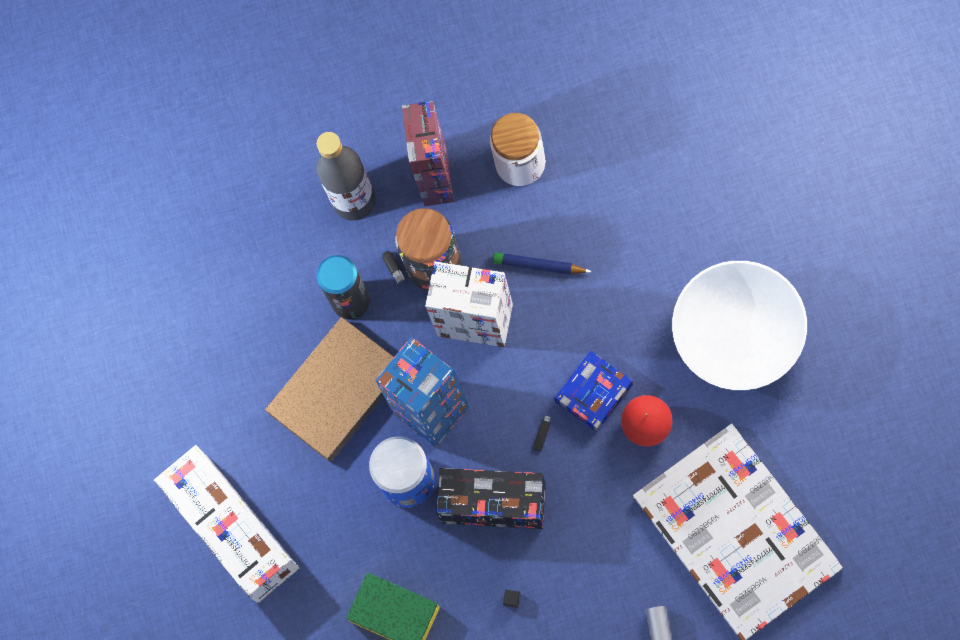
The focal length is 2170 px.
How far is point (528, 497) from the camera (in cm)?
278.5
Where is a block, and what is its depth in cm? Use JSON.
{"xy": [511, 598], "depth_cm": 280.7}
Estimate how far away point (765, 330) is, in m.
2.887
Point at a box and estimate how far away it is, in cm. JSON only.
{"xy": [427, 153], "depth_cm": 280.2}
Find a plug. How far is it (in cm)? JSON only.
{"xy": [393, 266], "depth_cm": 294.5}
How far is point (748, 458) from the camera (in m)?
2.833
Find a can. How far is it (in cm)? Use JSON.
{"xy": [402, 471], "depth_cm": 277.0}
